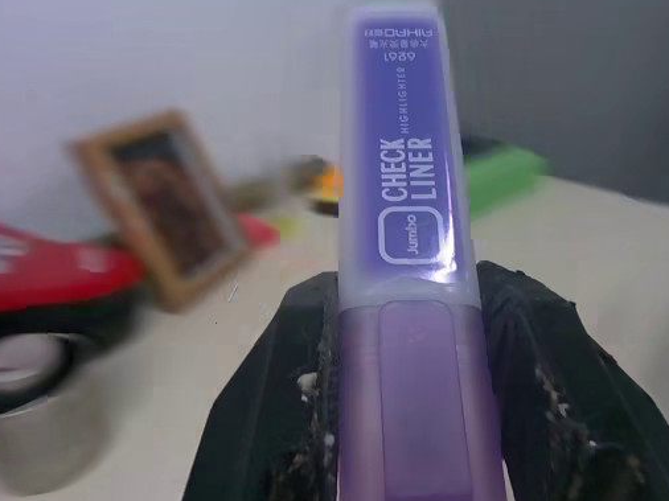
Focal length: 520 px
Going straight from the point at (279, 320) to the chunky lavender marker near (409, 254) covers 2.7 centimeters.
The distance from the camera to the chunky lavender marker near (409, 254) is 9.4 centimeters.
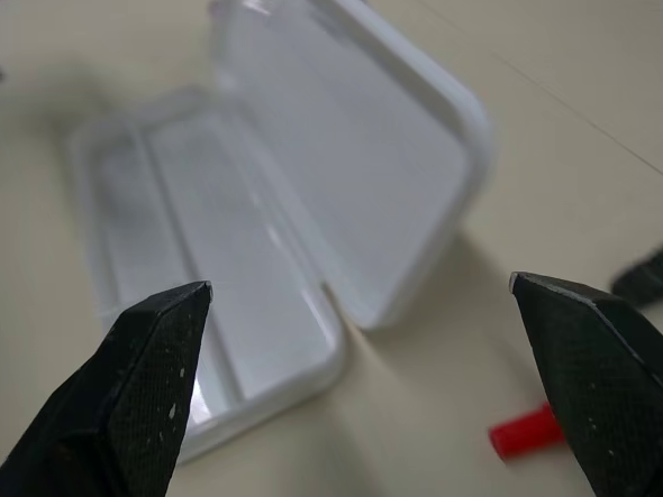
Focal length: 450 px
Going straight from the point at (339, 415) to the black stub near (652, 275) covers 14.3 centimeters.
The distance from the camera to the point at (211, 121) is 28.5 centimeters.
